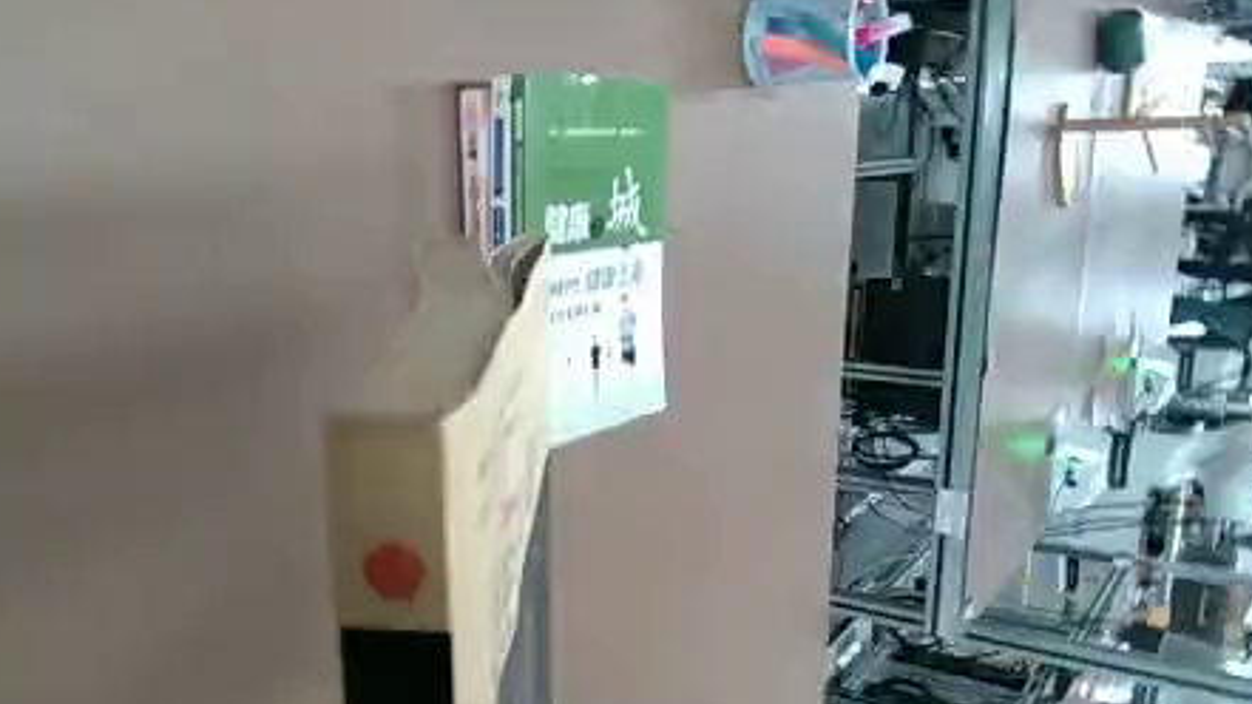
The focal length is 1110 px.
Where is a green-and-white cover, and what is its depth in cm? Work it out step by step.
Location: (591, 134)
Edge pixels: (590, 75), (590, 432)
Size in pixels = 432 - 75 = 357 px
Real size ≈ 23.7 cm
Depth = focal length × real size / size in pixels = 1110 × 23.7 / 357 = 73.7 cm
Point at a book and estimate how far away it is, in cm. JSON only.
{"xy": [438, 441], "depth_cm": 8.8}
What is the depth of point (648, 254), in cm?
79.7
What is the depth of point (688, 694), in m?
1.065
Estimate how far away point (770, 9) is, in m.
0.962
